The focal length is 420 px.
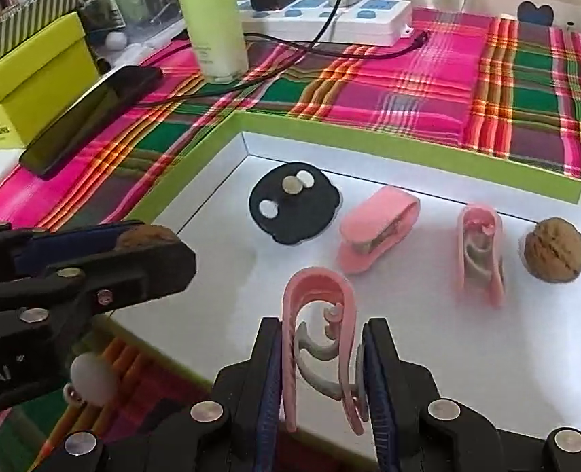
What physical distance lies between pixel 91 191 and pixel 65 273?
211 mm

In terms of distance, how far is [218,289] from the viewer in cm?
20.6

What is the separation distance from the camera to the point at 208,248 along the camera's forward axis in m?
0.225

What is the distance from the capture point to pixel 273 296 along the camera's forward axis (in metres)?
0.197

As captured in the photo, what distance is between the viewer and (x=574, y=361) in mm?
140

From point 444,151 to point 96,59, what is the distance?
49.2 cm

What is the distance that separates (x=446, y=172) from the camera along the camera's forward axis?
0.200 m

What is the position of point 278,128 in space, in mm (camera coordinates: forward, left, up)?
(240, 7, 63)

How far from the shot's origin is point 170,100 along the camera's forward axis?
35.4cm

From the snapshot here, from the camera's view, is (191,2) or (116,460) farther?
(191,2)

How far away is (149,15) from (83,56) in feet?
0.470

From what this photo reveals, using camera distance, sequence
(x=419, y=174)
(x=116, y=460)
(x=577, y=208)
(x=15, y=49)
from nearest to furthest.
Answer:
(x=116, y=460), (x=577, y=208), (x=419, y=174), (x=15, y=49)

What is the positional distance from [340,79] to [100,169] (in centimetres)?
20.8

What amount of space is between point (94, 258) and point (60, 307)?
0.084 feet

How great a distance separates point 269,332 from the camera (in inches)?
4.34

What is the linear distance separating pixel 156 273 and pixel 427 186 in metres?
0.146

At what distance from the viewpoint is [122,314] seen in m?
0.207

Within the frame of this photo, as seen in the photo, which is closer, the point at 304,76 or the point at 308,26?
the point at 304,76

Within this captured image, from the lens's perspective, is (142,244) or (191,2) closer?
(142,244)

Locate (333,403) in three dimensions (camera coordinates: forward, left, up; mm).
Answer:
(156, -16, -66)

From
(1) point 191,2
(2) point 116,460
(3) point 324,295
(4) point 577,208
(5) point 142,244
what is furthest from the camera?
(1) point 191,2

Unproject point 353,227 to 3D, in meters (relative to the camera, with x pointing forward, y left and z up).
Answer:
(0.184, -0.028, 0.004)

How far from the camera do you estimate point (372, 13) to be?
0.356 meters
